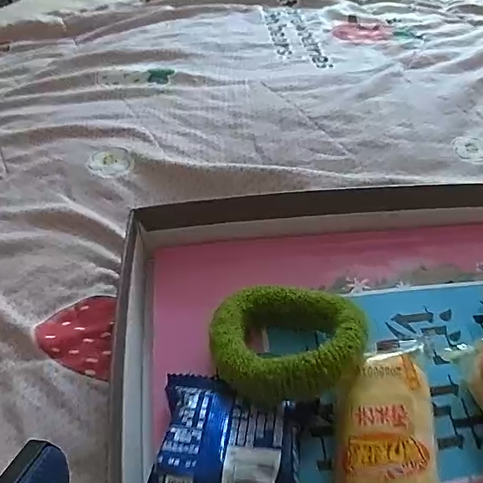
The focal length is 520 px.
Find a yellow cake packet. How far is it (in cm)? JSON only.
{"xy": [384, 447], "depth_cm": 19.5}
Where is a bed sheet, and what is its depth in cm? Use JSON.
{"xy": [213, 117], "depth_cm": 38.4}
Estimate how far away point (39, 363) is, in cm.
24.8
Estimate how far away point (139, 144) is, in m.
0.360
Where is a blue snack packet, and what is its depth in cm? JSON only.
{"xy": [226, 472], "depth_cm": 18.8}
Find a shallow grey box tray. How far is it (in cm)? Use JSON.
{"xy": [363, 205], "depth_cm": 30.3}
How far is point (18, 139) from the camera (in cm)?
37.4
